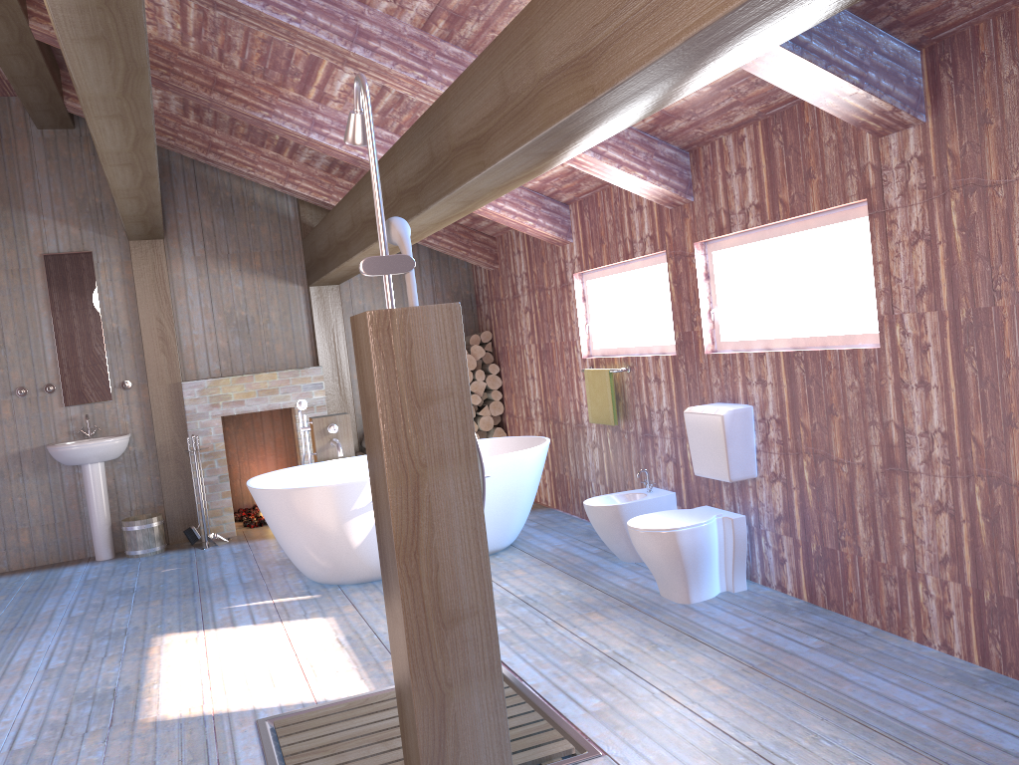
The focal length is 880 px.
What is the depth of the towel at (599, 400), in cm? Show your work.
Edge pixels: (599, 368), (604, 424)
Physical span ≈ 36.3 cm
Span in pixels = √((604 − 599)² + (424 − 368)²) = 56 px
Distance = focal length × physical span ÷ span in pixels = 880 × 36.3 ÷ 56 = 570.4 cm
